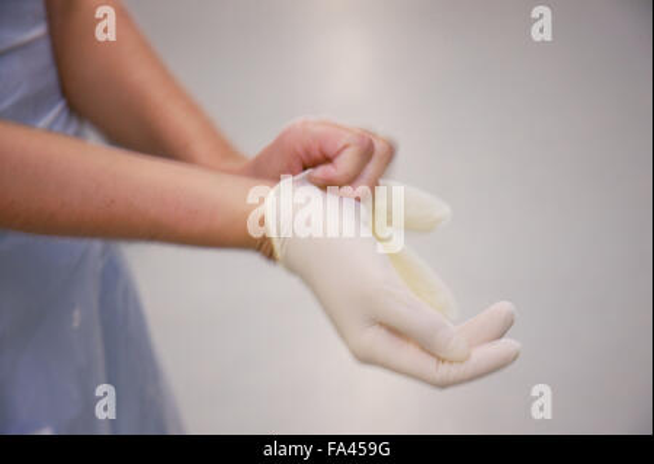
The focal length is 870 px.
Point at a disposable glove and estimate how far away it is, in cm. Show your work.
Position in the image: (384, 285)
Edges: (271, 192), (486, 373)
Span in pixels = sqrt((486 - 271)^2 + (373 - 192)^2) = 281 px
Real span ≈ 18.0 cm
Distance from the camera = focal length * real span / span in pixels = 870 * 18.0 / 281 = 55.7 cm
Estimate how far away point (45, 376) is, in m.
0.620
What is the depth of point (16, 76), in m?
0.620
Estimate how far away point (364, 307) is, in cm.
54.7
